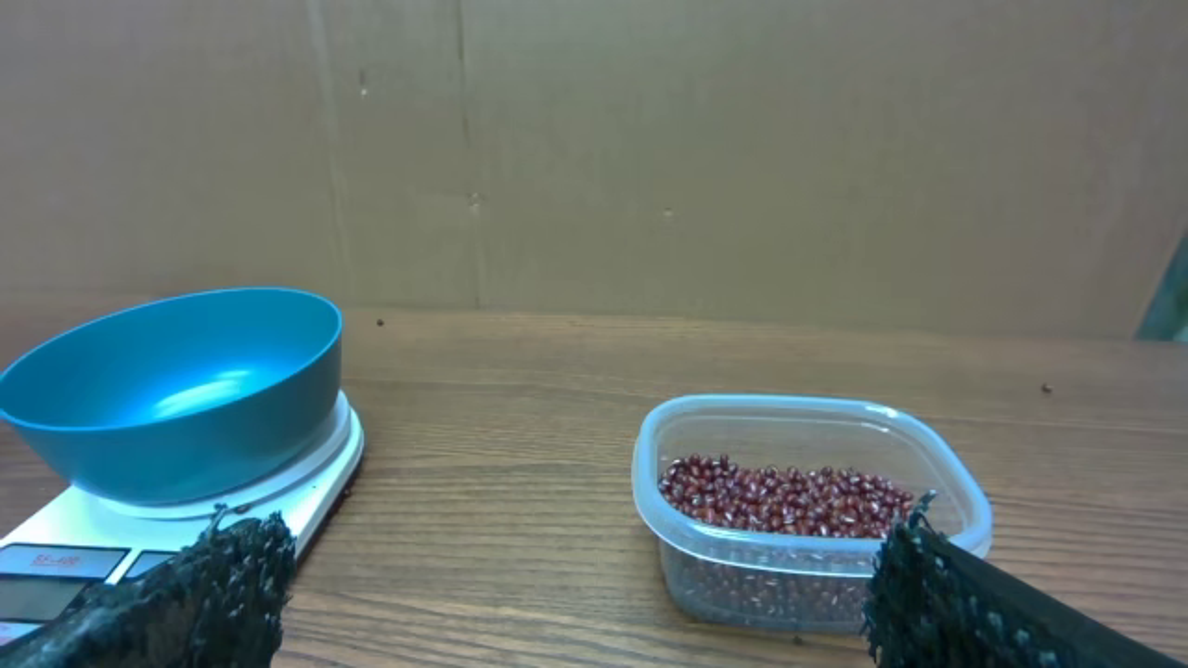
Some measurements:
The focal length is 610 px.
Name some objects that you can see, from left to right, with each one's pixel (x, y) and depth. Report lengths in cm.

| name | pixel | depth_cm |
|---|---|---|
| white digital kitchen scale | [78, 540] | 31.3 |
| blue bowl | [190, 398] | 39.5 |
| clear plastic container | [713, 574] | 26.4 |

